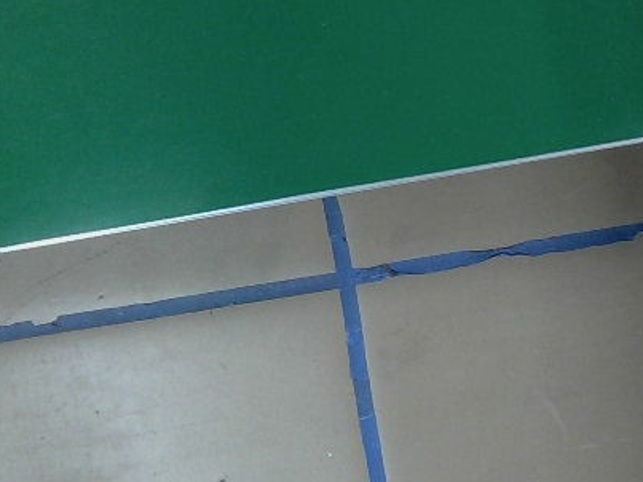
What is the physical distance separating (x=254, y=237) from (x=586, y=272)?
20.0 cm

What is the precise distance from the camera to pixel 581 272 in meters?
0.43

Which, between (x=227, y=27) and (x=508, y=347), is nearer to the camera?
(x=227, y=27)

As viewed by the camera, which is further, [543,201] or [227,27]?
[543,201]

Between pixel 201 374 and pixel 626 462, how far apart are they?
0.865 ft

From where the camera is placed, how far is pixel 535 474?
44.0 cm

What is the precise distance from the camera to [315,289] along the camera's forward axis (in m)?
0.45

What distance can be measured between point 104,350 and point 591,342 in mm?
294

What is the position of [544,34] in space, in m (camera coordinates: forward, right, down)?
(0.362, 0.110, -0.102)

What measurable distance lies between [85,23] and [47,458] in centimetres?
26.0

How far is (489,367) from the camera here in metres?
0.44

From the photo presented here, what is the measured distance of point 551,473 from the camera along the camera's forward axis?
439 millimetres

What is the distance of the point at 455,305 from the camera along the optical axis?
0.44 m

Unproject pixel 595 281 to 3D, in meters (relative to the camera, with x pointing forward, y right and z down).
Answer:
(0.434, 0.164, 0.024)

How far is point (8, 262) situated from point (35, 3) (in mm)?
159

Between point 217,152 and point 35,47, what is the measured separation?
4.12 inches

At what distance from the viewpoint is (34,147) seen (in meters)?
0.38

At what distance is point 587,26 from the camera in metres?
0.36

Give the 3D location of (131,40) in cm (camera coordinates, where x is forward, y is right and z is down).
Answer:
(37.9, -9.4, -9.9)

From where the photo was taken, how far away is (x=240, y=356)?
452 millimetres

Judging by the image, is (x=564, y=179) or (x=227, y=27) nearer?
(x=227, y=27)
